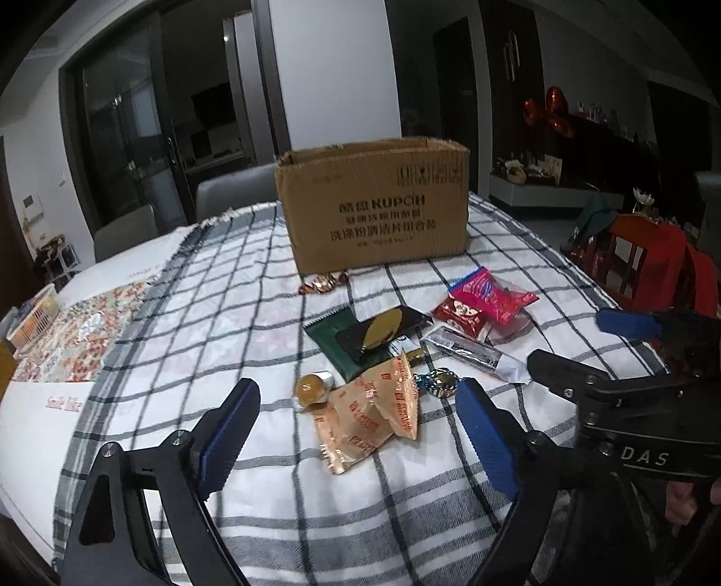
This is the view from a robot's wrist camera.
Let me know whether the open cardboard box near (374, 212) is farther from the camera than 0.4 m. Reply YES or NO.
NO.

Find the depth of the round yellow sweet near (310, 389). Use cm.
Approximately 21.1 cm.

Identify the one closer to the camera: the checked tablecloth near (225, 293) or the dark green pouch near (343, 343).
The dark green pouch.

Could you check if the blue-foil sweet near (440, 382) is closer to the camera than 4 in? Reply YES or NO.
NO.

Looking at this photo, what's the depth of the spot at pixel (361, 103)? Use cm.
Approximately 115.0 cm.

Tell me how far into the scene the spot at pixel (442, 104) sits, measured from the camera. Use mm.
Approximately 2636 mm.

